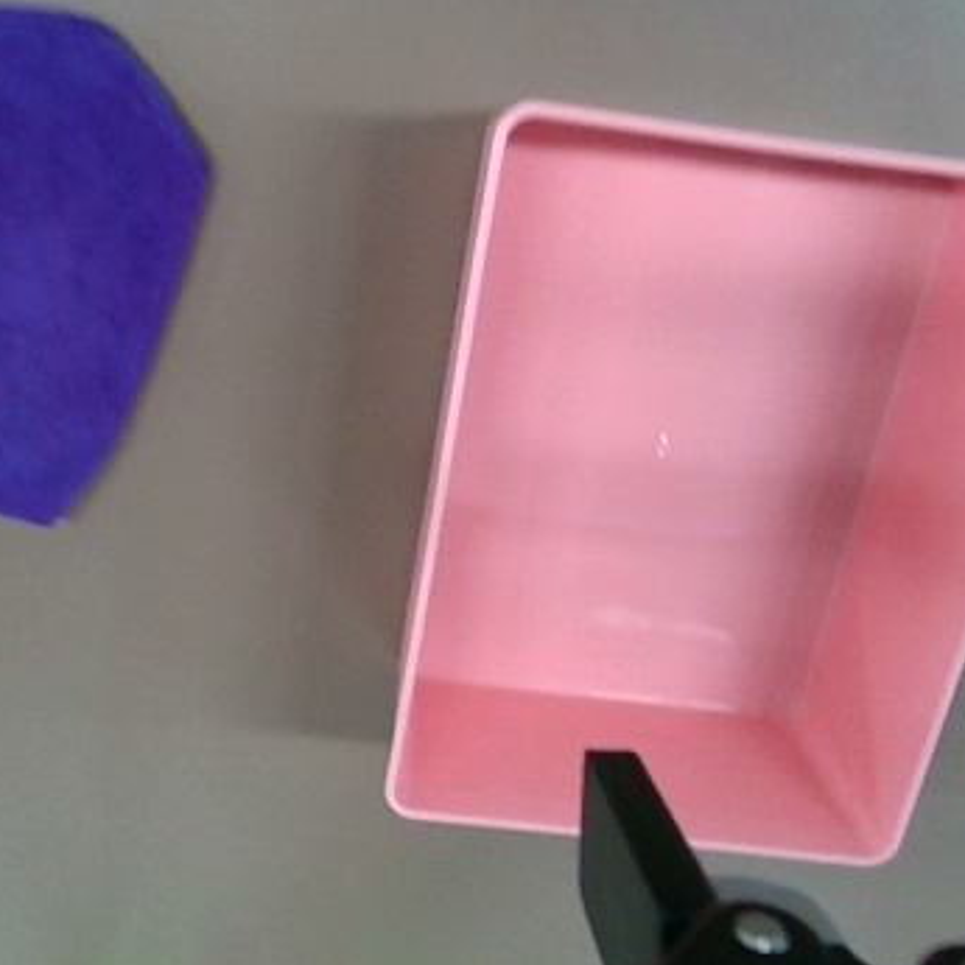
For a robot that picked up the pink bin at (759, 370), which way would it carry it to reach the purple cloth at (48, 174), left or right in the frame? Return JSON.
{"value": "left"}
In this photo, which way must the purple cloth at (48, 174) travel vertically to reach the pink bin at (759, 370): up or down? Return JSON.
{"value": "down"}
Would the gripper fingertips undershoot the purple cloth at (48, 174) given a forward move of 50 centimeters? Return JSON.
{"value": false}
